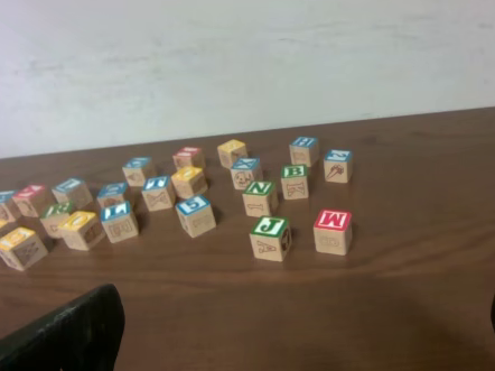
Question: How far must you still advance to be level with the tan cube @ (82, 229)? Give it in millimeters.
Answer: I'd say 251mm.

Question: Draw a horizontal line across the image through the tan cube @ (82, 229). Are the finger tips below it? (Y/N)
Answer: Y.

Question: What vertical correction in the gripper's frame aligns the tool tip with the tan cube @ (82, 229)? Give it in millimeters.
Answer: The gripper's vertical error to the tan cube @ (82, 229), expressed in its own frame, is 130mm down.

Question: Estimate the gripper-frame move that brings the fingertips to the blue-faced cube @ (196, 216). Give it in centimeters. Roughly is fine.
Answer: You'd move 11cm to the left, 12cm down and 26cm forward.

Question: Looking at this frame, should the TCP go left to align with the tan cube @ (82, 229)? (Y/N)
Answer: Y

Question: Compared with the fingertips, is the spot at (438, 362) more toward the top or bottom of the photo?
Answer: The spot at (438, 362) is closer to the bottom edge than the fingertips.

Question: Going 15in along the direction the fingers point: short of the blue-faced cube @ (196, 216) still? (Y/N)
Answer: N

